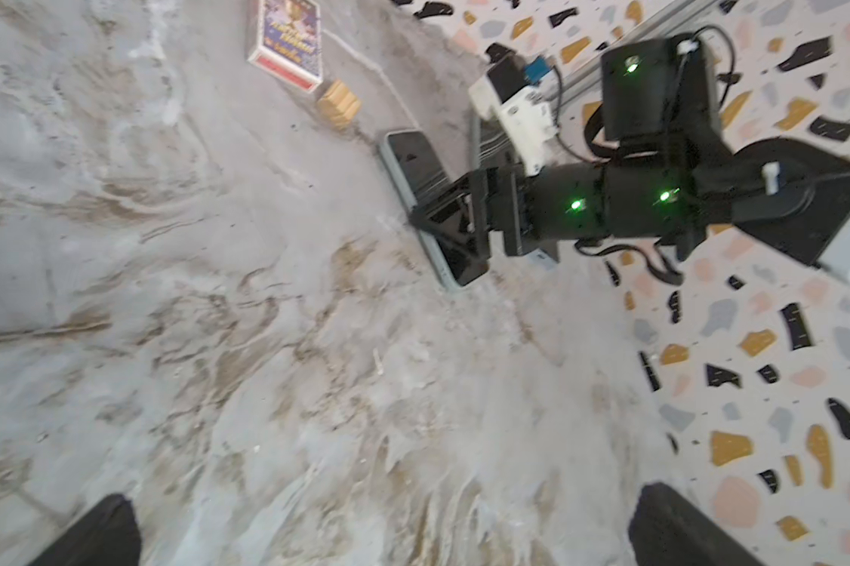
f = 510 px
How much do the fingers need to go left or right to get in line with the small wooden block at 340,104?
0.031 m to the left to line up with the small wooden block at 340,104.
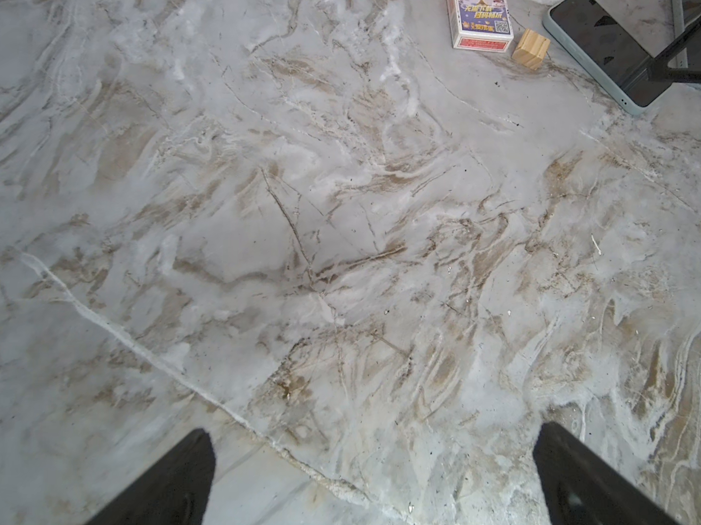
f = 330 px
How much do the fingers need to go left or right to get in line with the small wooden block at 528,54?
0.169 m to the right to line up with the small wooden block at 528,54.
